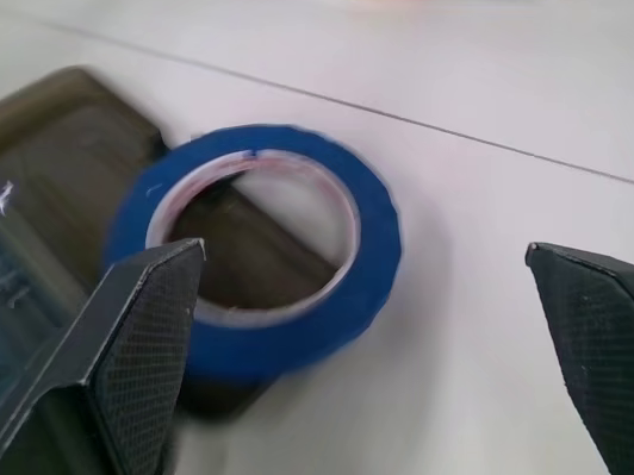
measured distance the spot at pixel x=625, y=180 to the spot at pixel x=602, y=298 (centimetres): 19.7
distant one of the spot at pixel x=602, y=298, the spot at pixel x=625, y=180: spot at pixel x=625, y=180
deeper of the spot at pixel x=383, y=281 and the spot at pixel x=296, y=194: spot at pixel x=296, y=194
the spot at pixel x=305, y=231 z-depth (centimetres): 21.2
